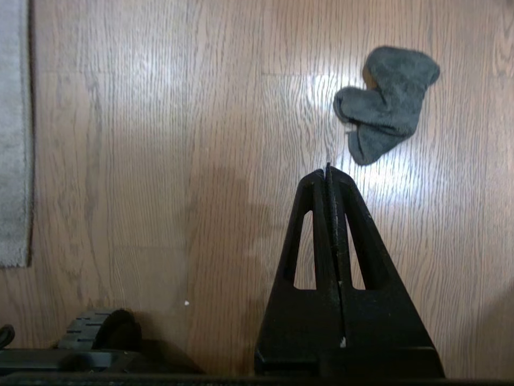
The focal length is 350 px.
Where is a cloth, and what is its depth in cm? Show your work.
Pixel: (385, 102)
Opposite edges: (348, 145), (424, 54)
Size in the image = sqrt((424 - 348)**2 + (145 - 54)**2) = 119 px
Physical size ~ 19.2 cm
Depth = focal length * physical size / size in the image = 350 * 19.2 / 119 = 56.5 cm
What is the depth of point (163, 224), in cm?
59.1
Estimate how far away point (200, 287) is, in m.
0.59
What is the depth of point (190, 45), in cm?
58.4
